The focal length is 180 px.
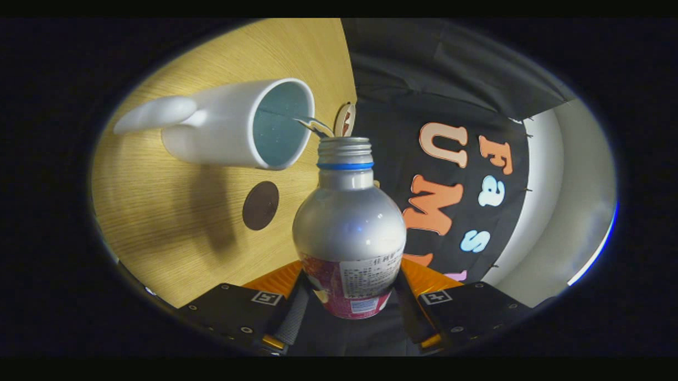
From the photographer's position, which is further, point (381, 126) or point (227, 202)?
point (381, 126)

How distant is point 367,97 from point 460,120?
571 mm

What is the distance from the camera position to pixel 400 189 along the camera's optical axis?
862 millimetres

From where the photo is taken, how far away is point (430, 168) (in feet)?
2.712

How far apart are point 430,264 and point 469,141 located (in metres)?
0.816

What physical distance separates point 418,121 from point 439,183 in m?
0.406

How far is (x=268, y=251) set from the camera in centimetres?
35.0

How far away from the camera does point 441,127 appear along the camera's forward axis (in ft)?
2.613

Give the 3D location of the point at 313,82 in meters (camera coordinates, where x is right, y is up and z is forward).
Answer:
(-0.066, 0.301, 0.354)

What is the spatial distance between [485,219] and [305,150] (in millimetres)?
1034

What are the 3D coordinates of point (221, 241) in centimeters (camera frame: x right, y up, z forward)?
(-17.0, -8.4, 20.3)

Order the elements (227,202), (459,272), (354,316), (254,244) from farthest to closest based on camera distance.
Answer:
(459,272) > (254,244) > (227,202) > (354,316)

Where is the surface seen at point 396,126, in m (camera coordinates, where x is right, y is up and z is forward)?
(0.304, 0.392, 0.863)

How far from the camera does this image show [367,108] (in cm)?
89.1

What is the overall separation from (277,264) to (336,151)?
414 mm

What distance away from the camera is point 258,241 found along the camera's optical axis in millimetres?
307

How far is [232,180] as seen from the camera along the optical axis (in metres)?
0.214

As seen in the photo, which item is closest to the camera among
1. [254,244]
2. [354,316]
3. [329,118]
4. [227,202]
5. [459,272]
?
[354,316]

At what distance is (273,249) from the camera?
0.370 meters

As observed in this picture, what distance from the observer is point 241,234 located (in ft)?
0.830

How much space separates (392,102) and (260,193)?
0.922 metres

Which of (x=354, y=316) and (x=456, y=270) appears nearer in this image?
(x=354, y=316)

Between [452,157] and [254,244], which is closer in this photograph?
[254,244]
